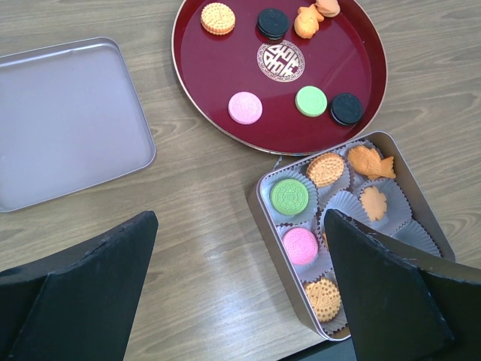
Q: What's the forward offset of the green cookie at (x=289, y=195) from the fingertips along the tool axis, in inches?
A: 5.1 in
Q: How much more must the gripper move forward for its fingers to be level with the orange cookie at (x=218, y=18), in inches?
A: 13.6 in
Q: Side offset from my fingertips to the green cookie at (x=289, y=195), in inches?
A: Right: 2.3 in
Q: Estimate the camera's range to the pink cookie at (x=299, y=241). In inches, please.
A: 13.6 in
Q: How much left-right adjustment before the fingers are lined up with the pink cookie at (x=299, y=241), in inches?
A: Right: 2.7 in
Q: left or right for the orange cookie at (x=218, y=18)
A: Left
